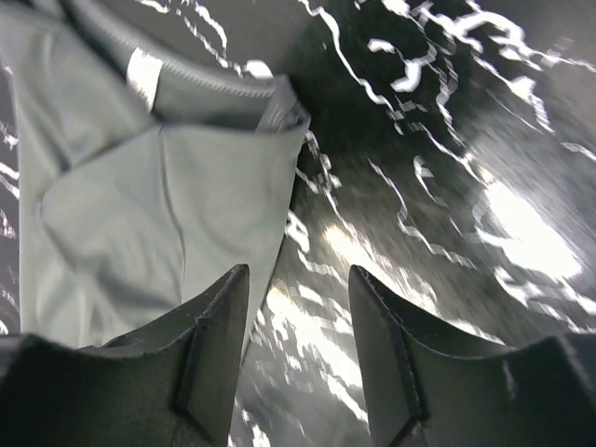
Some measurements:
The point at [326, 102] is at a depth of 20 centimeters.
The point at [396, 413] lies at roughly 8 centimeters from the camera.
The point at [429, 28] lies at roughly 17 centimeters from the camera.
Looking at the point at [134, 239] and the point at [464, 267], what sits nearer the lens is the point at [464, 267].
Along the camera's viewing axis, the point at [38, 428] is 4 centimeters out.
In this image, the depth of the point at [29, 128] is roughly 28 centimeters.
